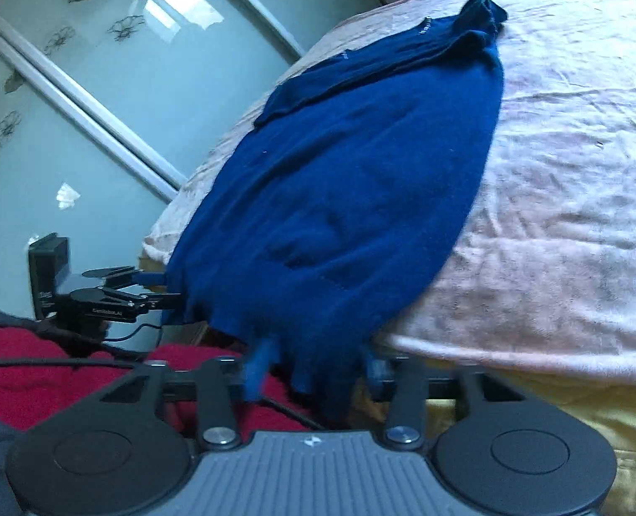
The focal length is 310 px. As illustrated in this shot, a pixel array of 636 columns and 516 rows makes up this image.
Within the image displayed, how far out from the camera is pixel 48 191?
2.150ft

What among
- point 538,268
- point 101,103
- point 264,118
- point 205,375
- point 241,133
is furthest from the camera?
point 101,103

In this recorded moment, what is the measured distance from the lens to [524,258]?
12.3 centimetres

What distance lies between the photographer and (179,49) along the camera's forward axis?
82.1 cm

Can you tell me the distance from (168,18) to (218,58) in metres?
0.260

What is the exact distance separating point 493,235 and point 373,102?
21.9 cm

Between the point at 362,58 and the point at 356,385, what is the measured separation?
461mm

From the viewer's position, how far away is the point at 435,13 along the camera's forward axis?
0.419 metres

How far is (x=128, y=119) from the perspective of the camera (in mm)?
782

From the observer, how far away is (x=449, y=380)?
3.15 inches

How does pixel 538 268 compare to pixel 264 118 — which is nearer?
pixel 538 268

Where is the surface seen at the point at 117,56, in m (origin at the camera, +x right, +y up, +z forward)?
(-0.638, 0.661, 0.693)

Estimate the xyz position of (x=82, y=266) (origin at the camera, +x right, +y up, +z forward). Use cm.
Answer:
(-72.6, -2.1, 76.6)

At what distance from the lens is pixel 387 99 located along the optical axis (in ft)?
0.929

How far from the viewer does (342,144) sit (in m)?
0.281

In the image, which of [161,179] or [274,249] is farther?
[161,179]

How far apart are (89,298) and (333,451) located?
0.329m

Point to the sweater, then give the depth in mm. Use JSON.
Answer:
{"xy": [349, 191], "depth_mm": 227}
